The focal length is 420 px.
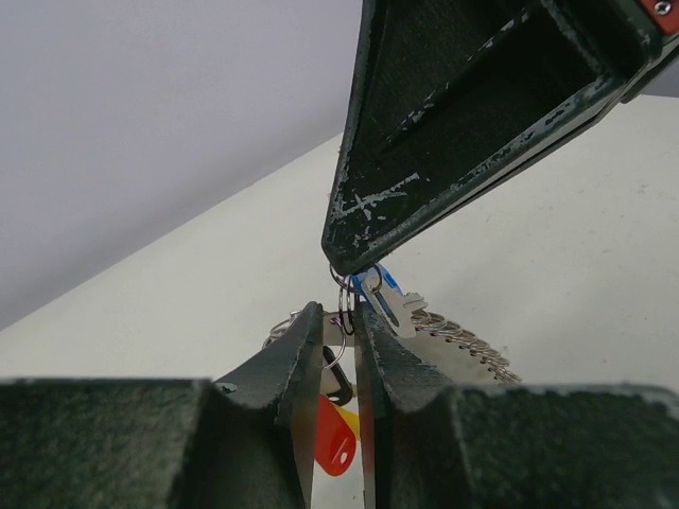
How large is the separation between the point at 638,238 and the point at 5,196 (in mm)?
675

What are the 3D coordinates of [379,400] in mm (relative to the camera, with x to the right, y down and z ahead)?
(6, 22, 64)

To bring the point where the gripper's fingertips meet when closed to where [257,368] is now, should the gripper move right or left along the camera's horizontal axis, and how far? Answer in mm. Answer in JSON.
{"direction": "left", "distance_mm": 17}

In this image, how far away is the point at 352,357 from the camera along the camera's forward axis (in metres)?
0.33

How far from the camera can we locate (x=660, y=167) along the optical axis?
1.273 feet

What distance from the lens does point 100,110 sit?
52.0 cm

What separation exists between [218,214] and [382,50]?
0.52 metres

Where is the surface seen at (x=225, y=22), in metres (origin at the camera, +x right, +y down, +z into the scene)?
(-0.154, -0.318, 0.555)

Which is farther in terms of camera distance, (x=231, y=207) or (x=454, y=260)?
(x=231, y=207)

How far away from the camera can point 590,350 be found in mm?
273

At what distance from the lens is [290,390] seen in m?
0.07

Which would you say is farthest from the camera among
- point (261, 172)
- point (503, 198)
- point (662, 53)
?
point (261, 172)

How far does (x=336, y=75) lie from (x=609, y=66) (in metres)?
0.64

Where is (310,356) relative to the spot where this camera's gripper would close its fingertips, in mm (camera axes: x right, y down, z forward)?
(-7, 5, -53)

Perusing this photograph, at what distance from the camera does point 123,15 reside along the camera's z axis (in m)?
0.50

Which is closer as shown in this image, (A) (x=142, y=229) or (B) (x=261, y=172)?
(A) (x=142, y=229)

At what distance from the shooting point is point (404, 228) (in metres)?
0.11

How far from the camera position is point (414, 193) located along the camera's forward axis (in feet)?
0.36

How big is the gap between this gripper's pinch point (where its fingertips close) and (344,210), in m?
0.04

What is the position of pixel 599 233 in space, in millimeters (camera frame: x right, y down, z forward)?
(220, -21, 348)

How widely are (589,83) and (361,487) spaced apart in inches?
9.69

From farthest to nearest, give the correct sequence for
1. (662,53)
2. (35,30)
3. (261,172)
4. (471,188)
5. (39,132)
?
(261,172) → (39,132) → (35,30) → (471,188) → (662,53)

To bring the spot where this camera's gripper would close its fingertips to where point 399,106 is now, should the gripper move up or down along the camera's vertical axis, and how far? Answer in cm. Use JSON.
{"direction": "up", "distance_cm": 5.8}

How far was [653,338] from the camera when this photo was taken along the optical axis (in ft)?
0.87

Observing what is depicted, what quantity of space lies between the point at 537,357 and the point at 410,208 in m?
0.22

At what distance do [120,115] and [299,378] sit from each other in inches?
22.43

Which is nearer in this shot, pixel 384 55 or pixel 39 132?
pixel 384 55
